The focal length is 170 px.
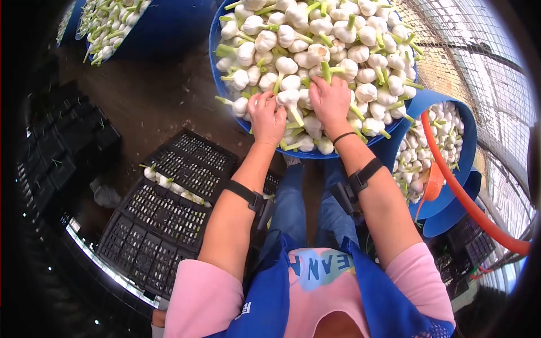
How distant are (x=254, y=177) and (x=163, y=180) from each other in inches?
23.44

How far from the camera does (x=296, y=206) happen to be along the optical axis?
680mm

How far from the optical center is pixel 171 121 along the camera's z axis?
3.355 ft

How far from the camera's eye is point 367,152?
290 millimetres

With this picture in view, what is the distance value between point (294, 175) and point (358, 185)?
0.609m

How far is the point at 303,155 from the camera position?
1.636 feet

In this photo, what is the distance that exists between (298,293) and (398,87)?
47.0cm

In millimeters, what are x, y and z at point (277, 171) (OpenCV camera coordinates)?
(-4, 26, 1179)

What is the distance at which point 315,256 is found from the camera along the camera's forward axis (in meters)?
0.262

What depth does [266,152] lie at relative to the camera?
359 millimetres

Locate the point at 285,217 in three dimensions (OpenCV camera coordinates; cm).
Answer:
(2.6, 18.4, 61.8)

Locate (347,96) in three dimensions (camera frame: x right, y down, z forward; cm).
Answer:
(15.4, -15.7, 33.9)

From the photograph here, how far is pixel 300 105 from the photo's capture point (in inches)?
15.45

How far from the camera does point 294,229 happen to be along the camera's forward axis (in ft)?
1.922

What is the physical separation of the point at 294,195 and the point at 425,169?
61.7 cm

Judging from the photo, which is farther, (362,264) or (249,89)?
(249,89)

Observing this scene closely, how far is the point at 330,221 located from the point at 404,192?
385mm

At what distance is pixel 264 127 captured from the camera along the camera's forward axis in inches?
14.49

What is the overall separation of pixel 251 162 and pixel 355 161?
200mm

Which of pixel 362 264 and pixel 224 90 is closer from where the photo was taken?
pixel 362 264
